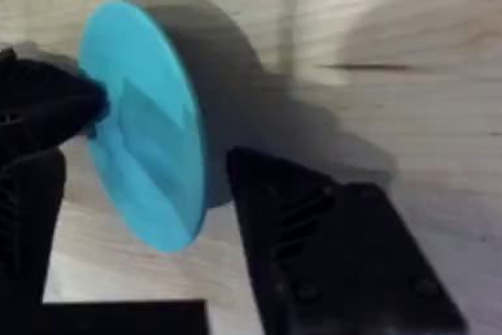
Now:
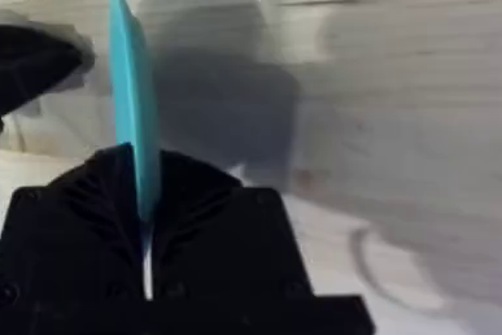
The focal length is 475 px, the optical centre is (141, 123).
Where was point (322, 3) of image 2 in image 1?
[369, 67]
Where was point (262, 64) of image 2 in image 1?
[298, 128]
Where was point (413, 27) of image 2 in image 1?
[483, 103]
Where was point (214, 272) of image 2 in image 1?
on the gripper
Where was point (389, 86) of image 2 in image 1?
[452, 166]
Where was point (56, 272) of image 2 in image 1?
on the gripper
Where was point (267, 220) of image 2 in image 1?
on the gripper
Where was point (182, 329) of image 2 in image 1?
on the gripper
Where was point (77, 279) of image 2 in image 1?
on the gripper
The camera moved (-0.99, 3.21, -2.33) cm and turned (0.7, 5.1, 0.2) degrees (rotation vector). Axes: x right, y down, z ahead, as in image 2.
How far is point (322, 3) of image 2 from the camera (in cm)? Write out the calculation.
Match in image 1: (369, 67)
Lens distortion: small
Corrected for the turn = (369, 67) rotated by (-0.7, -5.1, -0.2) degrees = (319, 74)
Shift in y = 74 - 3 = 71 px
Pixels from centre = 74 - 123 = -49 px
Depth = (focal length * move down - pixels from centre * move ahead) / shift = (475 * 3.21 - (-49) * (-2.33)) / 71 = (1524.75 - 114.17) / 71 = 1410.58 / 71 = 19.9 cm
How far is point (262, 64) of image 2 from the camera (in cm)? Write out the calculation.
Match in image 1: (298, 128)
Lens distortion: small
Corrected for the turn = (298, 128) rotated by (-0.7, -5.1, -0.2) degrees = (252, 133)
Shift in y = 133 - 64 = 69 px
Pixels from centre = 133 - 123 = 10 px
Depth = (focal length * move down - pixels from centre * move ahead) / shift = (475 * 3.21 - 10 * (-2.33)) / 69 = (1524.75 - (-23.3)) / 69 = 1548.05 / 69 = 22.4 cm
